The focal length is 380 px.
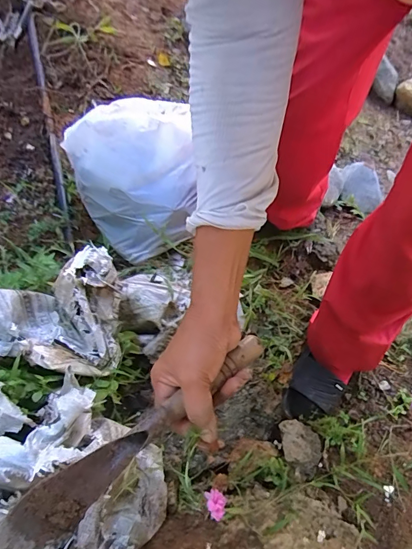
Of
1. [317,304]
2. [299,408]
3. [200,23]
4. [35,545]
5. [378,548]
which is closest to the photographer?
[35,545]

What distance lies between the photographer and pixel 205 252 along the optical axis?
343 millimetres

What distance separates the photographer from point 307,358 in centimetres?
75.7

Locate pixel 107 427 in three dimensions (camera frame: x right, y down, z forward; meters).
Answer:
(-0.143, 0.225, 0.532)

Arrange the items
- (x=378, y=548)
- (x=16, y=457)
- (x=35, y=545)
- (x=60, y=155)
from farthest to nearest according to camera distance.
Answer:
(x=60, y=155), (x=378, y=548), (x=16, y=457), (x=35, y=545)

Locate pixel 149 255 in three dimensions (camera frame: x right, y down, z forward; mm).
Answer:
(-119, -32, 845)

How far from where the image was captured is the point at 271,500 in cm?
56.4

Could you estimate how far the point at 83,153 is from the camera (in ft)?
2.42

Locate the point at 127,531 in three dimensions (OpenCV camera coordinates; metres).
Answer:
(-0.112, 0.364, 0.489)

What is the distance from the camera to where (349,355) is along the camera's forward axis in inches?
26.87

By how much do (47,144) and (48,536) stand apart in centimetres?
97.3

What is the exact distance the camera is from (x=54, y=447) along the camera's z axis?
45.9cm

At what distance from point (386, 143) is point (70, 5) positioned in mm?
1063

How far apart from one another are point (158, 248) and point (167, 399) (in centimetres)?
53.3

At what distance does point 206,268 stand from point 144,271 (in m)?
0.50

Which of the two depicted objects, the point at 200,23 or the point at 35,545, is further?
the point at 200,23

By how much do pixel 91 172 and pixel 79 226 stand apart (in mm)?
213

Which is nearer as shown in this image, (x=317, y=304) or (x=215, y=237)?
(x=215, y=237)

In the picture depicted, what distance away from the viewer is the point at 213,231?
34.2 centimetres

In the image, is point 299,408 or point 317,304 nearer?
point 299,408

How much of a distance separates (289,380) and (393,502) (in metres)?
0.28

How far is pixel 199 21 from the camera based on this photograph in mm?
318

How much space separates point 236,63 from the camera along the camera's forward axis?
1.048ft
